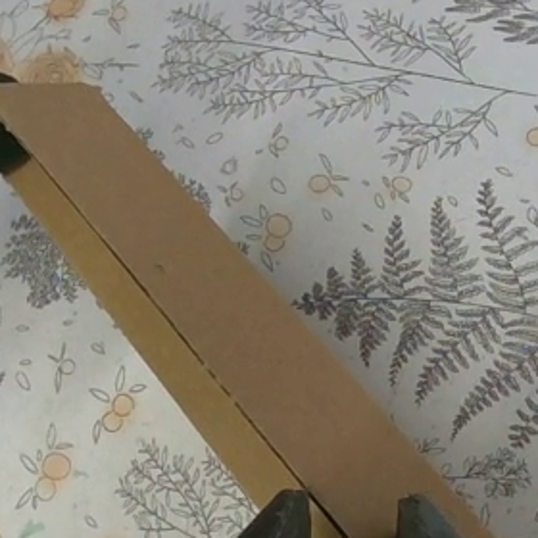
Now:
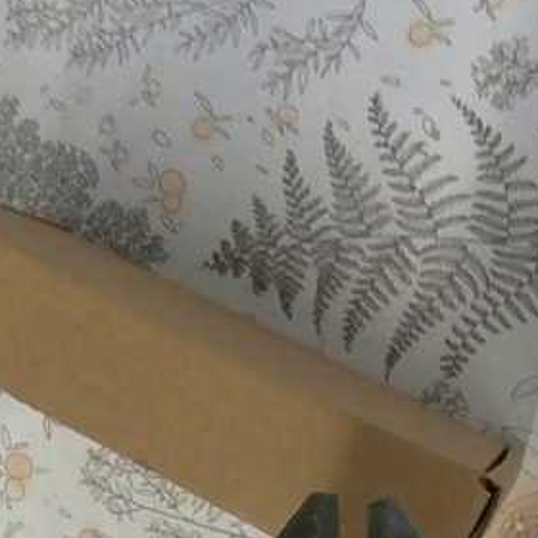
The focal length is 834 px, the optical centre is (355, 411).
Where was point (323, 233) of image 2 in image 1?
[415, 292]
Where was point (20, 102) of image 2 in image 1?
[152, 135]
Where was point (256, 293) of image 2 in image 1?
[338, 337]
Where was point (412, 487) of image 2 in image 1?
moved
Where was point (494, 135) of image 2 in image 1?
out of view
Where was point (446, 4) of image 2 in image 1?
out of view
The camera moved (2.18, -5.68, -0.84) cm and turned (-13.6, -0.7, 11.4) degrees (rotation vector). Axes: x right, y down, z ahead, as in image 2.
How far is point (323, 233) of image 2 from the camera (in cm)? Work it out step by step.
In image 1: (415, 292)
Lens distortion: small
Without the rotation = (415, 292) rotated by (13.6, 0.7, -11.4) degrees = (383, 68)
Shift in y = 68 - 233 = -165 px
Pixels from centre = 68 - 411 = -343 px
Depth = (focal length * move down - pixels from centre * move ahead) / shift = (834 * (-5.68) - (-343) * (-0.84)) / (-165) = (-4737.12 - 288.12) / (-165) = -5025.24 / (-165) = 30.5 cm
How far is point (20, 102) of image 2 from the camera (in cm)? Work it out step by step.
In image 1: (152, 135)
Lens distortion: small
Without the rotation = (152, 135) rotated by (13.6, 0.7, -11.4) degrees = (64, -53)
Shift in y = -53 - 102 = -155 px
Pixels from centre = -53 - 411 = -464 px
Depth = (focal length * move down - pixels from centre * move ahead) / shift = (834 * (-5.68) - (-464) * (-0.84)) / (-155) = (-4737.12 - 389.76) / (-155) = -5126.88 / (-155) = 33.1 cm
